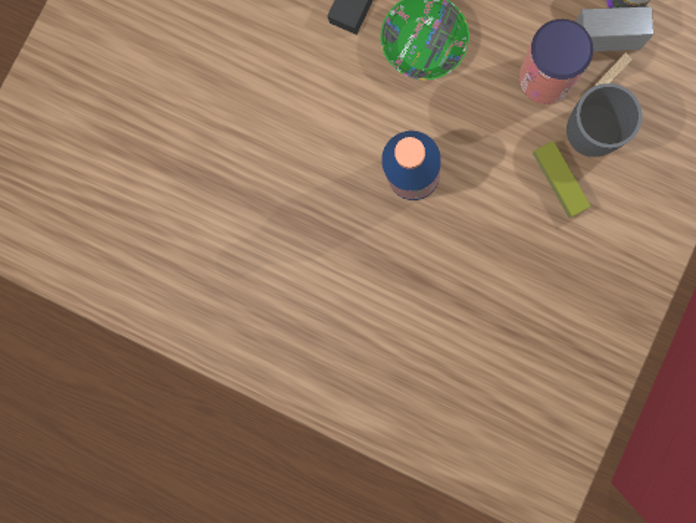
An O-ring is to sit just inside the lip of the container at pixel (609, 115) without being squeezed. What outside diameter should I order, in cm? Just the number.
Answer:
6.4
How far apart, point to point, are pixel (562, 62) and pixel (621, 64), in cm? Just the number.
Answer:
13.3
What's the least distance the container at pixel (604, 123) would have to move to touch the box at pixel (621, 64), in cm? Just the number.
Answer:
0.7
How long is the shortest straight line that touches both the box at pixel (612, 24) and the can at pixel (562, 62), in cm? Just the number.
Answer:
1.4
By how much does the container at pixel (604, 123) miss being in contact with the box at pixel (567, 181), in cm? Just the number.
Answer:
1.9
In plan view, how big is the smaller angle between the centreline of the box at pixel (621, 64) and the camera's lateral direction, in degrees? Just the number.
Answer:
46
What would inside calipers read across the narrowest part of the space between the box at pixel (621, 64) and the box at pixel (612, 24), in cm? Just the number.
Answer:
0.9
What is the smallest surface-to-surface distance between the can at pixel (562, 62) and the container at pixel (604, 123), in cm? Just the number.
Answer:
1.6
